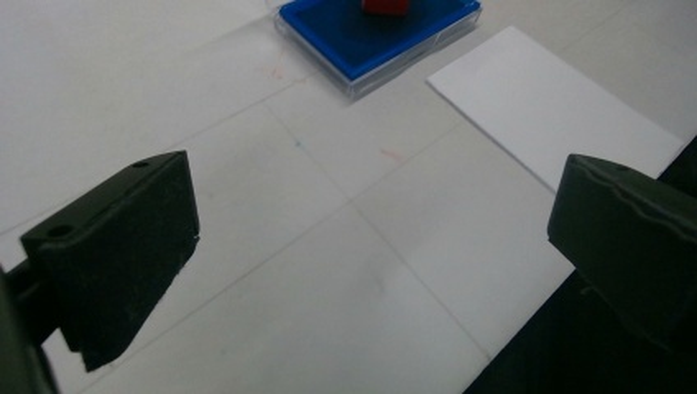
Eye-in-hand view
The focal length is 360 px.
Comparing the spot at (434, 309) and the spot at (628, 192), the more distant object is the spot at (434, 309).
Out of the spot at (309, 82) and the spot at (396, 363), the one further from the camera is the spot at (309, 82).
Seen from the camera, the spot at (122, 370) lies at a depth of 6.2 inches.
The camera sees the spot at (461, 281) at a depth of 7.3 inches.
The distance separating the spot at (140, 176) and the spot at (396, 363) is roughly 5.5 inches.
